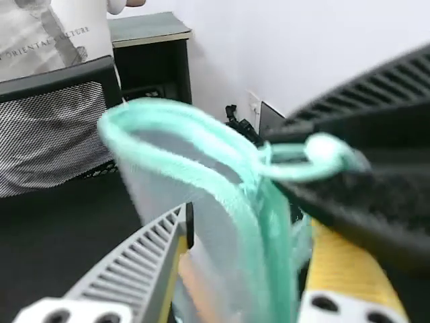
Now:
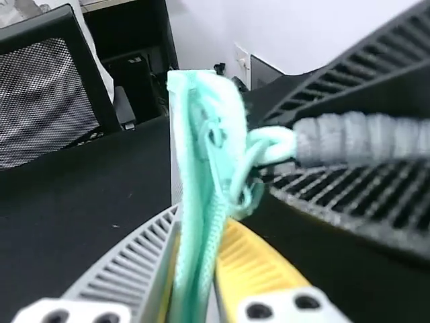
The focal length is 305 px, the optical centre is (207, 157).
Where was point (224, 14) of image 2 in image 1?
[240, 62]
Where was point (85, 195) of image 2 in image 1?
[96, 223]
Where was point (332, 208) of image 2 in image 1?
on the gripper
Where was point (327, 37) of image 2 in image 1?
hidden
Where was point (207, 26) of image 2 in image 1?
[223, 71]
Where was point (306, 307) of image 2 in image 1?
on the gripper
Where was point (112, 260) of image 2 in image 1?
on the gripper
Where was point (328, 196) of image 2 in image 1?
on the gripper
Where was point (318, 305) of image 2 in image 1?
on the gripper
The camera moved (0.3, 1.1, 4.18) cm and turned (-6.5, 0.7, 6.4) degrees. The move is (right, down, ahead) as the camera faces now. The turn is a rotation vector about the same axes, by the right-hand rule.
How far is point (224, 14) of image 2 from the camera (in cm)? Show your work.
Match in image 1: (240, 62)
Lens distortion: small
Corrected for the turn = (240, 62) rotated by (6.5, -0.7, -6.4) degrees = (224, 20)
Parallax in y = 20 - 14 = 6 px, too small to triangulate
Depth by eye ≈ 167.8 cm
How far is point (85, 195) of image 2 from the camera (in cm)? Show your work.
Match in image 1: (96, 223)
Lens distortion: small
Corrected for the turn = (96, 223) rotated by (6.5, -0.7, -6.4) degrees = (100, 200)
Parallax in x = 100 - 85 = 15 px
Pixels from centre = 100 - 207 = -107 px
Depth = (focal length · move right - pixels from centre · move ahead) / parallax = (305 · 0.3 - (-107) · 4.18) / 15 = (91.5 - (-447.26)) / 15 = 538.76 / 15 = 35.9 cm
